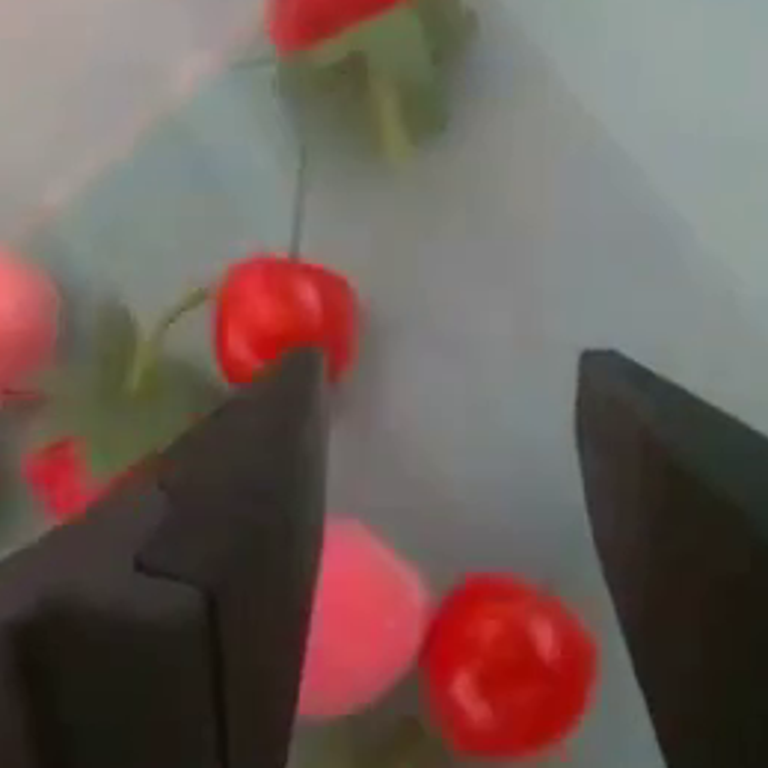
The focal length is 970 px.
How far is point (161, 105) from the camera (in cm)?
18.6
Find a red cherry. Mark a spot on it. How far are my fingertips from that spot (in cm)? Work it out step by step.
Where the fingertips would meet: pixel (464, 413), depth ≈ 10.9 cm
Red cherry: pixel (505, 641), depth ≈ 13.8 cm
Forward = object depth - fingertip depth = 13.8 - 10.9 = 2.9 cm
Right of the fingertips ≈ 0.9 cm
Down from the fingertips ≈ 3.8 cm
Total distance = √(forward² + right² + down²) = √(2.9² + 0.9² + 3.8²) = 4.9 cm
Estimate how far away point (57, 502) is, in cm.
15.5
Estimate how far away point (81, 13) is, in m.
0.194
